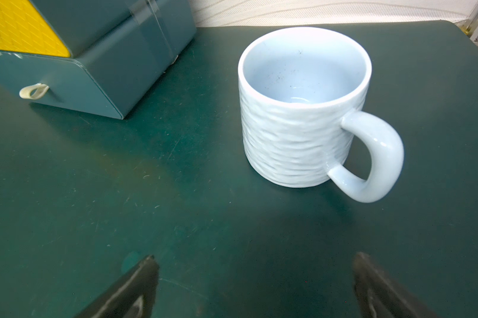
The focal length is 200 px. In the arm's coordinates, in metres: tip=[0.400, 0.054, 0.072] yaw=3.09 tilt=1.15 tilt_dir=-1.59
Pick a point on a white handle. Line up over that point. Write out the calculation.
White handle: at (42, 87)
Where the gripper would land: (256, 288)
Error right in the picture ≈ -0.254 m
Error up in the picture ≈ 0.187 m
Picture right, in the arm's axes = (cos(yaw), sin(yaw)) = (cos(3.09), sin(3.09)) = (-0.999, 0.052)
Picture up, in the arm's axes = (-sin(yaw), cos(yaw)) = (-0.052, -0.999)
Move = error right * picture right + error up * picture up = -0.254 * (-0.999, 0.052) + 0.187 * (-0.052, -0.999) = (0.244, -0.200) m
Goal = tip + move = (0.400, 0.054) + (0.244, -0.200) = (0.644, -0.146) m
Distance to move = sqrt(0.244^2 + (-0.200)^2) = 0.315 m
Lined up to begin with (within 0.02 m)? 0.315 >= 0.02, so no
